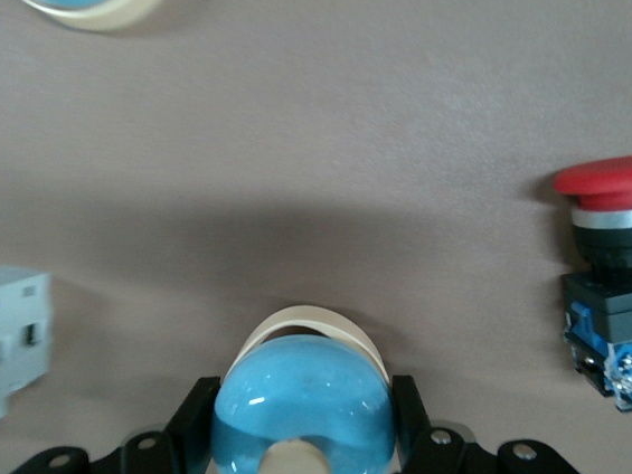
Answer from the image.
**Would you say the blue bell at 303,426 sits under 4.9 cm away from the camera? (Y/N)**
N

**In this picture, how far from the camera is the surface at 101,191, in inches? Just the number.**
6.5

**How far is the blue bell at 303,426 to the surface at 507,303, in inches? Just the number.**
3.5

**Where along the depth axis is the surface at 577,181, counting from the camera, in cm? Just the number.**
13.0

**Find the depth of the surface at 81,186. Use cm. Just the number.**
16.6

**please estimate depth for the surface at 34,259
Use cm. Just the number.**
17.2

